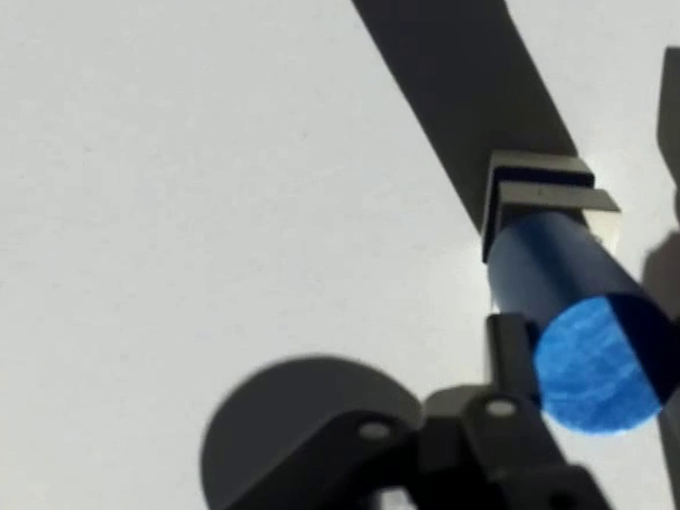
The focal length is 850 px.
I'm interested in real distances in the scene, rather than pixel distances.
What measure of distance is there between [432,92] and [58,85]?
11.7 cm

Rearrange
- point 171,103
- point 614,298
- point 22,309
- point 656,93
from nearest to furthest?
point 614,298
point 656,93
point 171,103
point 22,309

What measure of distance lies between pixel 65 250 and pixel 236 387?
7.2 cm

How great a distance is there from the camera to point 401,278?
28.0 centimetres

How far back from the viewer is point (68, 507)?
0.317 meters

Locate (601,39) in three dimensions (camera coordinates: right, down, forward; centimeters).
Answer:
(7.9, -6.6, 25.5)

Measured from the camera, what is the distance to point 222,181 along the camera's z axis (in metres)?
0.282

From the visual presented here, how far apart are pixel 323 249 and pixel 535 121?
0.261ft

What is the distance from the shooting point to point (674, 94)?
0.255 meters

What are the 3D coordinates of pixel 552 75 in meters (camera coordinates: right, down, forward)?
(0.065, -0.055, 0.259)

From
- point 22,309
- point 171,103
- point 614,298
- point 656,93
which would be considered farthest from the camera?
point 22,309

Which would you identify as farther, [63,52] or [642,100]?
[63,52]

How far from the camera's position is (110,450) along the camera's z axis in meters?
0.310

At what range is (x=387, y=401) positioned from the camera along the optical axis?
29.0cm

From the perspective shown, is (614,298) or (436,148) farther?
(436,148)

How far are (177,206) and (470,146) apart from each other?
0.318ft

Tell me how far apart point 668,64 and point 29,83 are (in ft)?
0.651

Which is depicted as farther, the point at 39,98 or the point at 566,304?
the point at 39,98

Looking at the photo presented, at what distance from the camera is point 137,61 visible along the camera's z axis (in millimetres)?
277

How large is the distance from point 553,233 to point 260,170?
114mm

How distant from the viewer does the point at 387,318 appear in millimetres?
284

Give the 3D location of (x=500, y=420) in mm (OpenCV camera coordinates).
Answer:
(23, 24, 121)

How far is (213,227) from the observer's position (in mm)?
286
